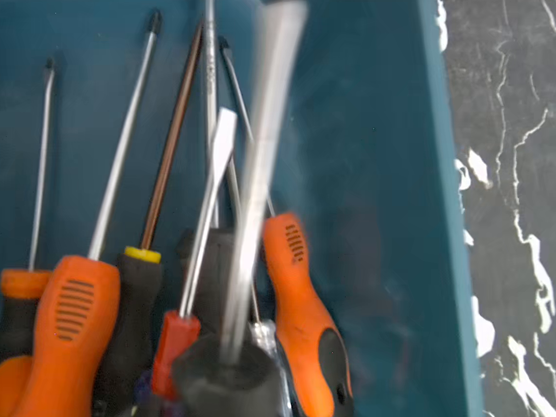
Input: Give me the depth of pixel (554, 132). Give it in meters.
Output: About 0.227 meters
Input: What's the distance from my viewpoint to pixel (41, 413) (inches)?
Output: About 2.8 inches
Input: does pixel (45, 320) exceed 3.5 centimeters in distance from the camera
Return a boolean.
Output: True
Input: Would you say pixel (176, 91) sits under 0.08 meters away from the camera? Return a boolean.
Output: False
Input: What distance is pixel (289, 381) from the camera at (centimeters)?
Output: About 12.8 centimeters
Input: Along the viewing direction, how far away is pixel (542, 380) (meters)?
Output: About 0.217 meters
